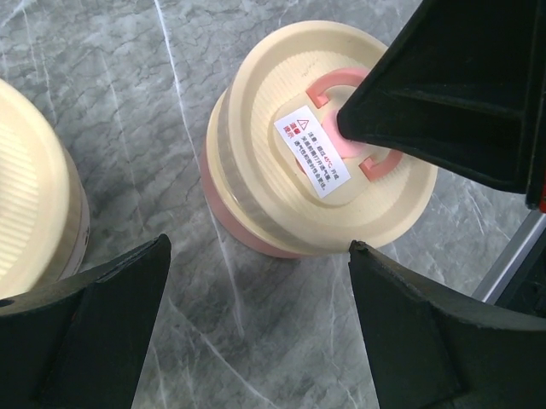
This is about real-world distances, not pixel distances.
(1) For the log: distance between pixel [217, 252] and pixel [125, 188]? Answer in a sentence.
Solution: Taking depth into account, pixel [217, 252] and pixel [125, 188] are 66 millimetres apart.
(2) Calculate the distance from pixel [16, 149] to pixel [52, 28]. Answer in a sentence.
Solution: Pixel [16, 149] and pixel [52, 28] are 121 millimetres apart.
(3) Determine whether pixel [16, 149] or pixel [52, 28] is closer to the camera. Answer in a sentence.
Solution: In the depth comparison of pixel [16, 149] and pixel [52, 28], the closer one is pixel [16, 149].
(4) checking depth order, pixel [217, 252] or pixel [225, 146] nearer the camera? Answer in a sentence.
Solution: Of pixel [225, 146] and pixel [217, 252], the one nearer the lens is pixel [225, 146].
